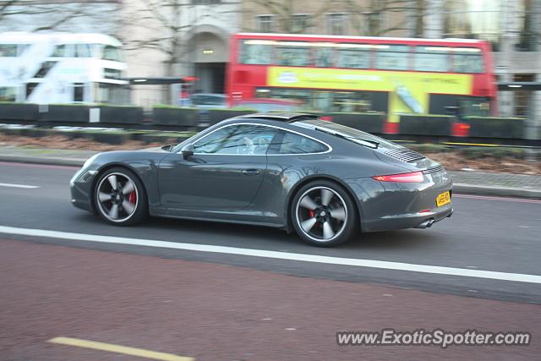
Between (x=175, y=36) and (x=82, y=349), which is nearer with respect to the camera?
(x=82, y=349)

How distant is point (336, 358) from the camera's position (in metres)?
3.63

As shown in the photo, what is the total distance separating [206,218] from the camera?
676 centimetres

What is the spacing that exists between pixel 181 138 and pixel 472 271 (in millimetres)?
11418

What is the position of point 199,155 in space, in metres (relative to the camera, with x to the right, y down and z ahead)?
(-0.74, -0.26, 6.77)

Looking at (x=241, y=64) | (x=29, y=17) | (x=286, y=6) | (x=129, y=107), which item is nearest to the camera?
(x=129, y=107)

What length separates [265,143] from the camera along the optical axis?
260 inches

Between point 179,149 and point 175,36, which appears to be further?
point 175,36

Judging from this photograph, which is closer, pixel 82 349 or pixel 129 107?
pixel 82 349

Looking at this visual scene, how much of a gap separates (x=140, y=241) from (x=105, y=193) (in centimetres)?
99

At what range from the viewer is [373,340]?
3.92 metres

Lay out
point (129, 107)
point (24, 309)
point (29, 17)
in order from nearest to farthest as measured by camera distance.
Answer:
point (24, 309), point (129, 107), point (29, 17)

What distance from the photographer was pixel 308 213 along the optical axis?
6.32m

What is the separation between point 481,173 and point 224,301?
358 inches

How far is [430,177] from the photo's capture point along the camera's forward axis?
6.25 metres

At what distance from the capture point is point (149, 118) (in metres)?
16.9

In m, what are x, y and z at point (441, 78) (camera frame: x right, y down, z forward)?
(5.03, -3.00, 18.84)

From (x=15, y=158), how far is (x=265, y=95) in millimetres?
8027

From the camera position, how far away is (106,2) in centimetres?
3691

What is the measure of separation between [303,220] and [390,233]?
47.9 inches

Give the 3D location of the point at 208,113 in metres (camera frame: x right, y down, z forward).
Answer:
(-1.56, -1.67, 16.06)

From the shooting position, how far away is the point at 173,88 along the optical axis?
20.4 metres

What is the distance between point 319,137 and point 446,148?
8703 mm
